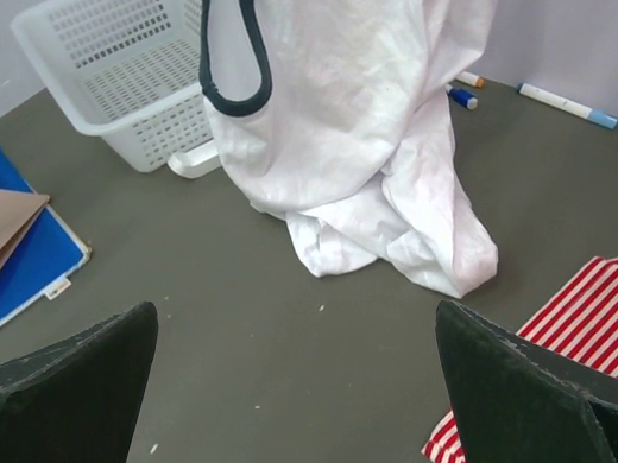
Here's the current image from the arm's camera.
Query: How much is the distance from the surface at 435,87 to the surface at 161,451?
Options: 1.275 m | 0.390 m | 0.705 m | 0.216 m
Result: 0.390 m
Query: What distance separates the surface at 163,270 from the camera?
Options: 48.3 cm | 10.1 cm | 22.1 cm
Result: 48.3 cm
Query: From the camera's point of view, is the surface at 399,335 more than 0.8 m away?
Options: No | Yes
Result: No
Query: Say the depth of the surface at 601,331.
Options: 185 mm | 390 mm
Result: 390 mm
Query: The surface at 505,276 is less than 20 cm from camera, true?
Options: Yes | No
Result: No
